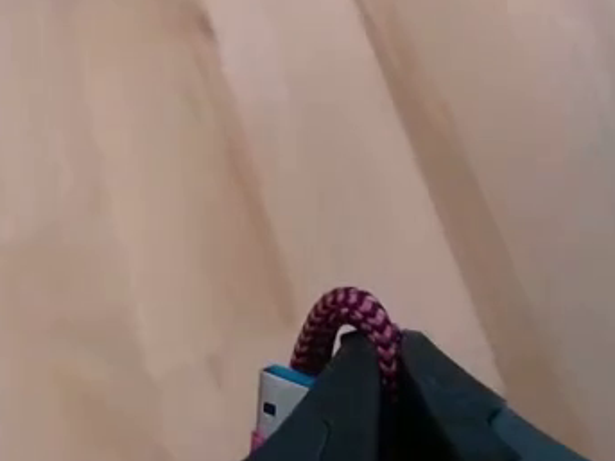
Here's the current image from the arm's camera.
pixel x=173, y=368 range from camera (mm): 163
farther from lens, pixel x=90, y=18 or pixel x=520, y=246: pixel x=90, y=18
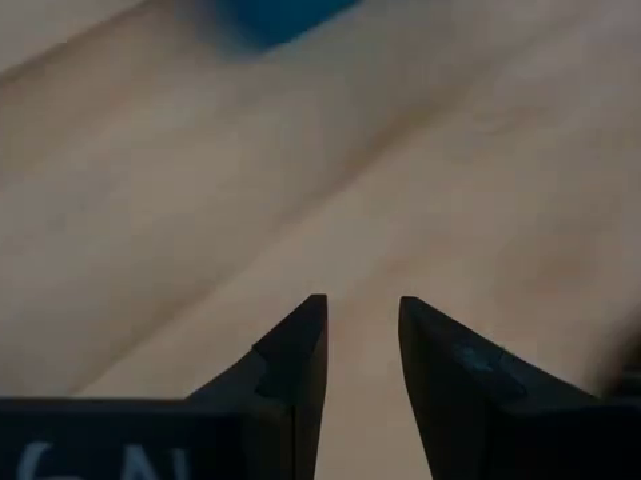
pixel x=297, y=110 range from camera (mm): 240
farther from lens, pixel x=468, y=350 or pixel x=373, y=226: pixel x=373, y=226
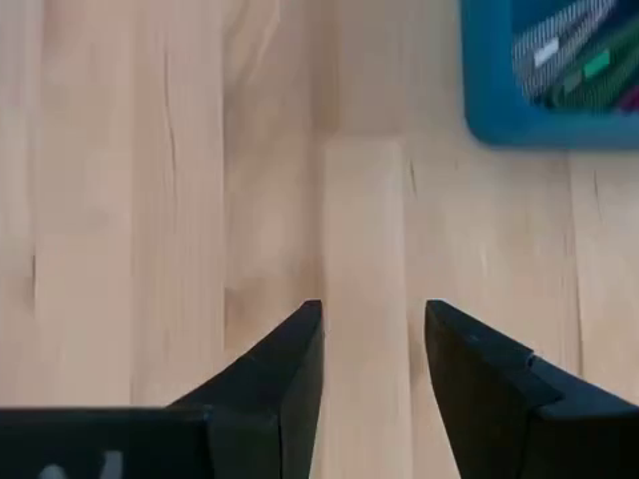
pixel x=502, y=89 range from camera (mm): 175
